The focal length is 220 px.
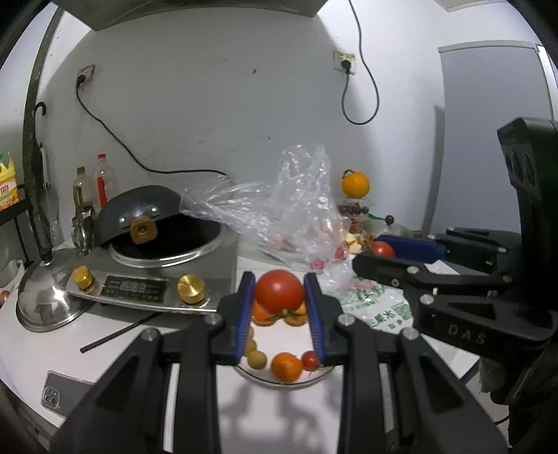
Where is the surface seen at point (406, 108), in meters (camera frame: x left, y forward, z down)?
(-0.569, 0.717, -0.521)

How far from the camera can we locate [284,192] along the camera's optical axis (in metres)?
0.416

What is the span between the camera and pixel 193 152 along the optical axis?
24.67 inches

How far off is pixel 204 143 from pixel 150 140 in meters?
0.192

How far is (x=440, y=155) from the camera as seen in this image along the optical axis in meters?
0.843

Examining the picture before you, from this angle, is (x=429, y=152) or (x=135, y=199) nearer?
(x=135, y=199)

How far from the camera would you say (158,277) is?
29.9 centimetres

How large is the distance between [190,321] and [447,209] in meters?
0.868

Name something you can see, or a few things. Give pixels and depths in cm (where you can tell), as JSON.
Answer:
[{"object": "induction cooker", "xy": [157, 279], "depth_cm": 29.4}, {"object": "tilted wok", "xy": [140, 210], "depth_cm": 38.8}, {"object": "round metal plate", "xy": [276, 384], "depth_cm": 19.6}, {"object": "large red tomato", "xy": [279, 291], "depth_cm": 10.7}, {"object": "steel lid", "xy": [45, 296]}, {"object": "black chopstick", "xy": [119, 332], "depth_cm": 25.1}]

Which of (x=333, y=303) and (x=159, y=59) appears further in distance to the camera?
(x=159, y=59)

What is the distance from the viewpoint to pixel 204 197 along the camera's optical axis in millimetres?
480

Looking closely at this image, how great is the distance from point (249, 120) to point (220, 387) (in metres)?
0.691

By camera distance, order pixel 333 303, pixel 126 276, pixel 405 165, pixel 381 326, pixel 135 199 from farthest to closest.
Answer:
pixel 405 165
pixel 135 199
pixel 381 326
pixel 126 276
pixel 333 303

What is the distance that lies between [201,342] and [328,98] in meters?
0.795

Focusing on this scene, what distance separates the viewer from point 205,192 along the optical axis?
0.496 meters

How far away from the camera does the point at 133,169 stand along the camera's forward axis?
1.921ft

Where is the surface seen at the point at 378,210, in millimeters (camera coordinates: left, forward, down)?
(-443, 863, -65)

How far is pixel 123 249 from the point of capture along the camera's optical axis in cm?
33.6
